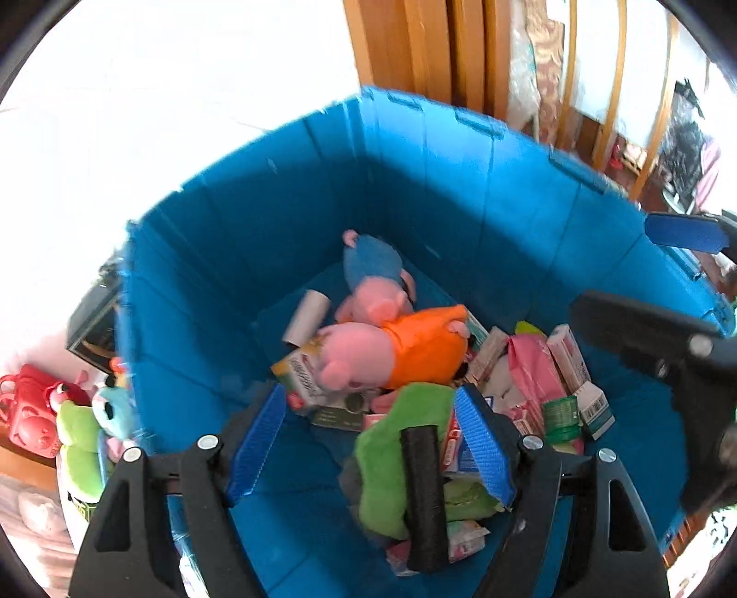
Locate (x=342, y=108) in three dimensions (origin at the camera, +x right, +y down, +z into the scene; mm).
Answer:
(-34, -277, 314)

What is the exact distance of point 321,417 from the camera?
1.209 feet

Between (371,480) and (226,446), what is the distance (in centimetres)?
20.7

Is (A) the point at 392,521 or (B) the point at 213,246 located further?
(B) the point at 213,246

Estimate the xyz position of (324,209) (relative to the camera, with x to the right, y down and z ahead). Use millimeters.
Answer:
(-67, -161, 422)

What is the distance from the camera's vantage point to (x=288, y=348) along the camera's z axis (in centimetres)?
45.1

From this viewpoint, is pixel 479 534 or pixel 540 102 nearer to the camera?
pixel 479 534

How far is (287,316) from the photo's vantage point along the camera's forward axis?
47.9 cm

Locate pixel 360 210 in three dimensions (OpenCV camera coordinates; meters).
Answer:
(-0.012, -0.171, 0.460)

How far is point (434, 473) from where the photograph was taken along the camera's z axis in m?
0.212

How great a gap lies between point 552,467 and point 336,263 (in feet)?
1.589

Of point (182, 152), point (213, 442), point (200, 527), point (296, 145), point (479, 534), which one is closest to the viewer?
point (200, 527)

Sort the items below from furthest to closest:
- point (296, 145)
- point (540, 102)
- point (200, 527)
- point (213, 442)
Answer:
point (540, 102), point (296, 145), point (213, 442), point (200, 527)

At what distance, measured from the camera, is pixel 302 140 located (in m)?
0.323

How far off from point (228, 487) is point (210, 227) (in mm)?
358

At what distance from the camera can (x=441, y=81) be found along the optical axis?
1.425 ft

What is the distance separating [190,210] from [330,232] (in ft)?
0.764

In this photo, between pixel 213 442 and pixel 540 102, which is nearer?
pixel 213 442

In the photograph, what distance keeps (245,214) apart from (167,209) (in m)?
0.112

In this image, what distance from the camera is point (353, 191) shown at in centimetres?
42.7

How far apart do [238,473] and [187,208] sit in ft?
1.129

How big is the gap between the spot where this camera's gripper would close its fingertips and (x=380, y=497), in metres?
0.170

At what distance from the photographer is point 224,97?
373mm

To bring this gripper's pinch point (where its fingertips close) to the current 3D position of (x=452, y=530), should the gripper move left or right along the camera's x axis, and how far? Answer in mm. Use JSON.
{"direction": "right", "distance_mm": 89}

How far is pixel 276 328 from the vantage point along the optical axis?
0.471 meters

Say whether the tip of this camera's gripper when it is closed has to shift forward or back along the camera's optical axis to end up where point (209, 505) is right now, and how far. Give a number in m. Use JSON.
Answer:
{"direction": "back", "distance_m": 0.079}

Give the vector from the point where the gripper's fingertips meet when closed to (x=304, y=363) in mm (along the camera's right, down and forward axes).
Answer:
(-88, 38, 257)
